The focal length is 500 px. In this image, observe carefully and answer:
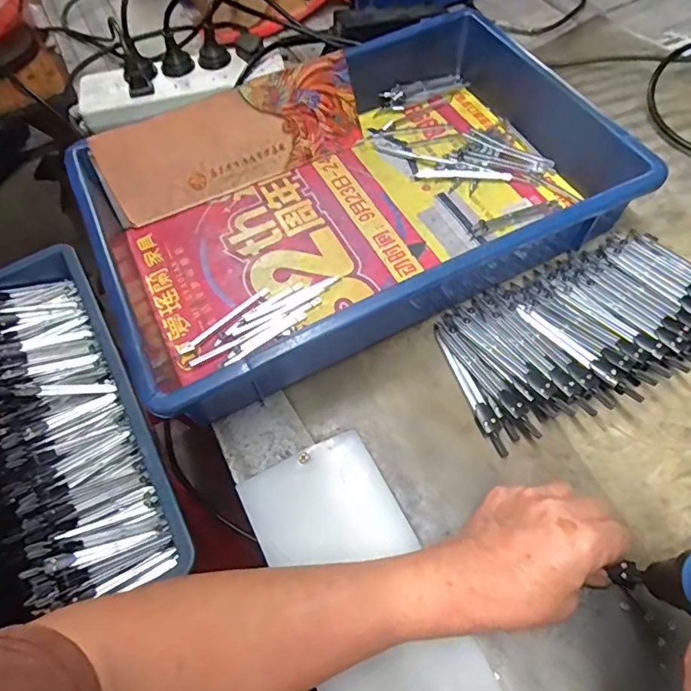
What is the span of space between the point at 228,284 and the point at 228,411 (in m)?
0.12

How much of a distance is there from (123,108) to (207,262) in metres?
0.20

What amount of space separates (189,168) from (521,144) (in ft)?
1.07

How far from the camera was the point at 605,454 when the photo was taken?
0.35 metres

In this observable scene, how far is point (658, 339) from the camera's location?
0.36m

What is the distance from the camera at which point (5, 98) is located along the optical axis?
0.70 meters

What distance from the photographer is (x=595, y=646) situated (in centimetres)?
29.8

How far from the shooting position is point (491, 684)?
0.28 m

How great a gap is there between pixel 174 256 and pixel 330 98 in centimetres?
21.1

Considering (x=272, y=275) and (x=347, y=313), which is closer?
(x=347, y=313)

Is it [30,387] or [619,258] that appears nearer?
[619,258]

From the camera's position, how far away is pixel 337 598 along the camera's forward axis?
26.4 centimetres

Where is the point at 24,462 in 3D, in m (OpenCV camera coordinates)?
(-0.304, 0.110, 0.484)

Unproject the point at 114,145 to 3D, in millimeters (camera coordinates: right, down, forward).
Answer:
(-195, -168, 423)

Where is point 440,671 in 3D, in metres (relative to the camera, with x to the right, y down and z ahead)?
(0.054, 0.186, 0.286)

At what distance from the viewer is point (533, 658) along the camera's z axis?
29.5cm

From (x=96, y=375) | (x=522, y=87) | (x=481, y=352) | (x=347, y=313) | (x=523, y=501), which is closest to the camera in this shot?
(x=523, y=501)

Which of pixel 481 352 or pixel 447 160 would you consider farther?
pixel 447 160

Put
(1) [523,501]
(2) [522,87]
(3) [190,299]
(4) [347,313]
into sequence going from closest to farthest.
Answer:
(1) [523,501] → (4) [347,313] → (3) [190,299] → (2) [522,87]

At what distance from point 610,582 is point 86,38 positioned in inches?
31.09

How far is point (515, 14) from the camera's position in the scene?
0.59 meters

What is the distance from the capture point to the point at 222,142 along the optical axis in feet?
1.51

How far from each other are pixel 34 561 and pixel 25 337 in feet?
0.82
